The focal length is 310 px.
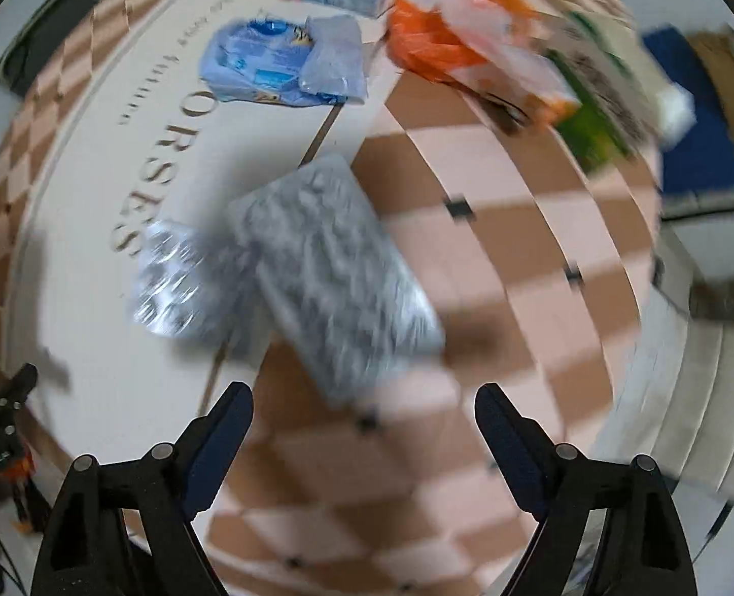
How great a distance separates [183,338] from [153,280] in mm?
33

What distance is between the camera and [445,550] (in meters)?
0.134

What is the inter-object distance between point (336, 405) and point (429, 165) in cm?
11.9

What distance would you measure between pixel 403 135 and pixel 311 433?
5.81 inches

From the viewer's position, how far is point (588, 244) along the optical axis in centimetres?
14.3

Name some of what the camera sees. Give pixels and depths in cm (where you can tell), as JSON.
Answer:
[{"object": "green box", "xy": [593, 104]}, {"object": "smaller foil blister pack", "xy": [173, 281], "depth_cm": 12.4}, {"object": "blue mat", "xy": [695, 170]}, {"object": "blue plastic wrapper", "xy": [275, 63]}, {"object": "orange bag", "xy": [446, 48]}, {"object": "large silver blister pack", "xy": [335, 272], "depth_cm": 13.5}]

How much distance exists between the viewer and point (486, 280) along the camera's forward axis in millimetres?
138

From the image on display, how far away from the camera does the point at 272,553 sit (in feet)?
0.424

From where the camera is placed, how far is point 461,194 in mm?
138

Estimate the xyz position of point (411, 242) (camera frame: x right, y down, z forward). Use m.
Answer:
(0.020, -0.025, 0.137)

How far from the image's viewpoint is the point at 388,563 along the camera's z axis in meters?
0.133

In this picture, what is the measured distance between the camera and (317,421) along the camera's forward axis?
0.132 metres

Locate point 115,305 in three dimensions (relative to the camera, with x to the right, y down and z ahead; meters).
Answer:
(-0.130, 0.004, 0.122)

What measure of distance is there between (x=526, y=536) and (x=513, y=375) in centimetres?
12.2

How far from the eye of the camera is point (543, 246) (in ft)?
0.459
